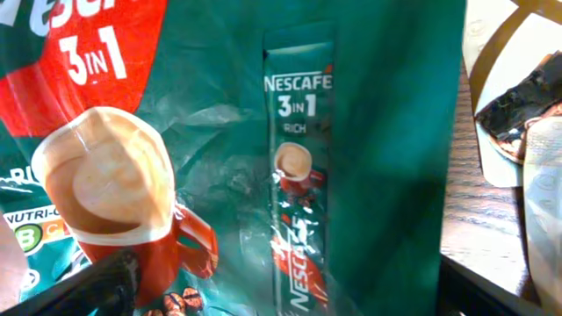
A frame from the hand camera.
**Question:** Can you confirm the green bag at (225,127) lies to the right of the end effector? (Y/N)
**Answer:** N

